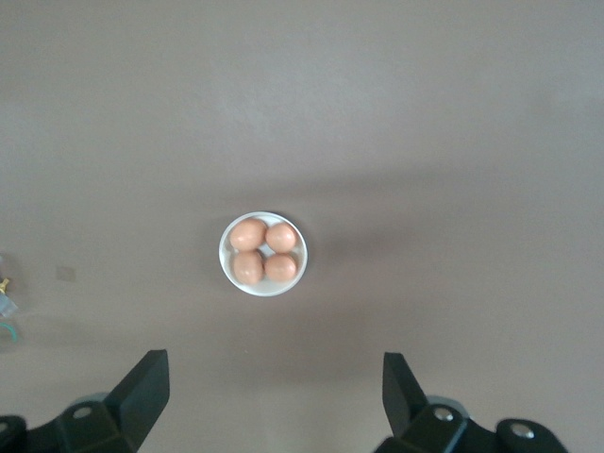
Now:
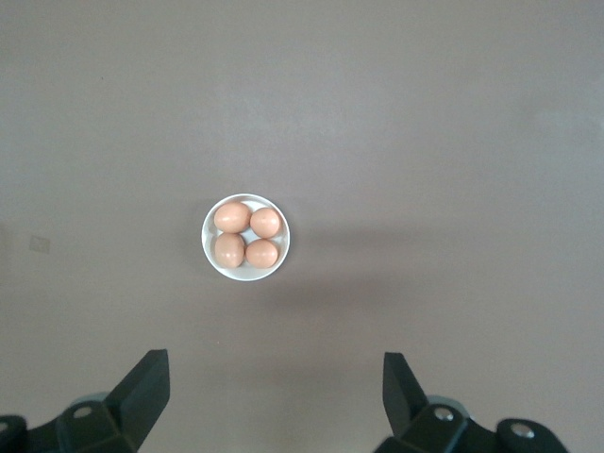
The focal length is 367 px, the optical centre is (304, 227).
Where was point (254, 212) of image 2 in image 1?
[268, 229]
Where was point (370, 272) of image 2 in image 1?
[388, 274]
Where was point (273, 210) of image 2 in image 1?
[287, 226]
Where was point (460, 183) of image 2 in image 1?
[475, 179]
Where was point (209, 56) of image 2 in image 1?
[208, 72]
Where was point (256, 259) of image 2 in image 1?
[275, 274]
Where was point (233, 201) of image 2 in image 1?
[247, 219]
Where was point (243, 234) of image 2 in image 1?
[261, 249]
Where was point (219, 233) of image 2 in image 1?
[236, 251]
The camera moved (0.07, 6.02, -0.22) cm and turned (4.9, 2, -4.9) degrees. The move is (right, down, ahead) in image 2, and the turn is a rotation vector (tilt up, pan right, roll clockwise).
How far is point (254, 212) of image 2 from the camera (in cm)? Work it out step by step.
Match in image 1: (268, 229)
Lens distortion: small
With the camera's turn undone = (268, 229) rotated by (-4.9, -2, 4.9) degrees = (253, 257)
Disparity in y = 257 - 212 = 45 px
Pixels from centre = 257 - 227 = 30 px
Depth = (focal length * move down - pixels from centre * move ahead) / disparity = (367 * 6.02 - 30 * (-0.22)) / 45 = (2209.34 - (-6.6)) / 45 = 2215.94 / 45 = 49.2 cm
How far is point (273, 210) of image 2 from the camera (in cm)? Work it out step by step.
Match in image 1: (287, 226)
Lens distortion: small
With the camera's turn undone = (287, 226) rotated by (-4.9, -2, 4.9) degrees = (273, 255)
Disparity in y = 255 - 210 = 45 px
Pixels from centre = 255 - 227 = 28 px
Depth = (focal length * move down - pixels from centre * move ahead) / disparity = (367 * 6.02 - 28 * (-0.22)) / 45 = (2209.34 - (-6.16)) / 45 = 2215.5 / 45 = 49.2 cm
